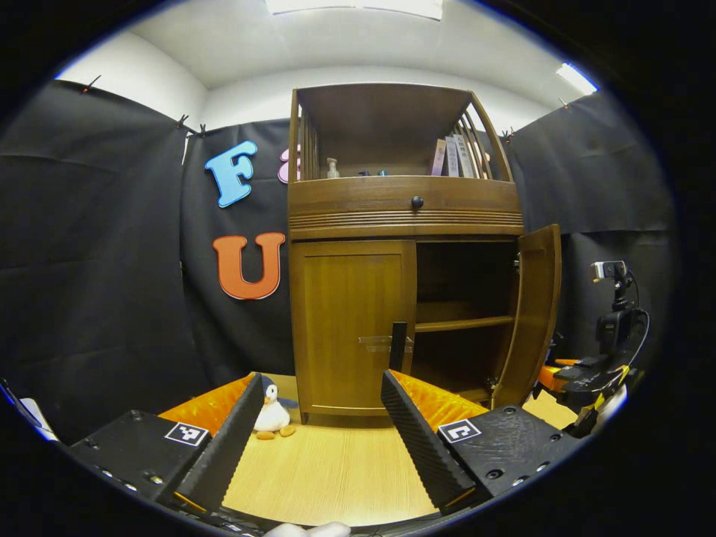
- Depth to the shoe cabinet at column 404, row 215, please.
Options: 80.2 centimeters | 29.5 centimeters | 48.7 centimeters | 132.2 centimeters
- 48.7 centimeters
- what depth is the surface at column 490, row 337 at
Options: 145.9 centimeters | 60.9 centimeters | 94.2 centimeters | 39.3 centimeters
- 60.9 centimeters
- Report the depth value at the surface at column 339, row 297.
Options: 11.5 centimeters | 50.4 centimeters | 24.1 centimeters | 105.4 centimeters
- 50.4 centimeters
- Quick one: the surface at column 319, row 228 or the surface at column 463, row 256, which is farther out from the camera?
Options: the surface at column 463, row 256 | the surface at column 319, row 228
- the surface at column 463, row 256
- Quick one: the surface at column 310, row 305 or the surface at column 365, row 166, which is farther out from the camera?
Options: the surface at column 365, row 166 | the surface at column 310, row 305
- the surface at column 365, row 166
